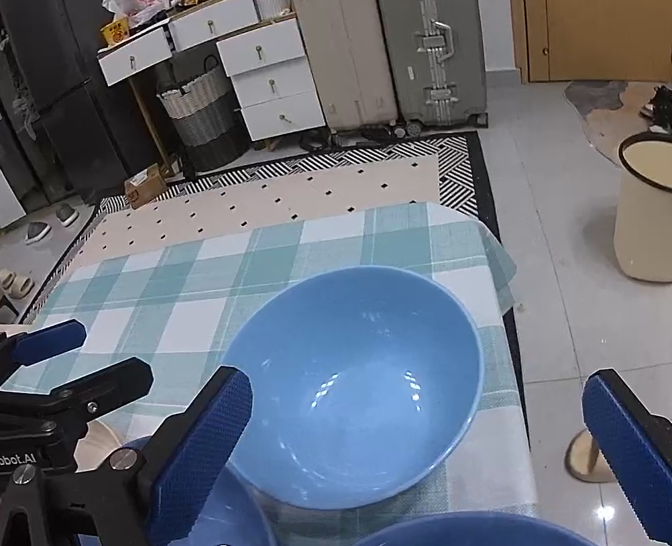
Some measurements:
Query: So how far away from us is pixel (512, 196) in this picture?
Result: Estimated at 4.3 feet.
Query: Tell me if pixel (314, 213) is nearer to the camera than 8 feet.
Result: Yes
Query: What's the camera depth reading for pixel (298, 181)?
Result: 5.7 feet from the camera.
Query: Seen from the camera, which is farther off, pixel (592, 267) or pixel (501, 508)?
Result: The more distant is pixel (592, 267).
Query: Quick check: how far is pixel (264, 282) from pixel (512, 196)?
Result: approx 3.6 feet
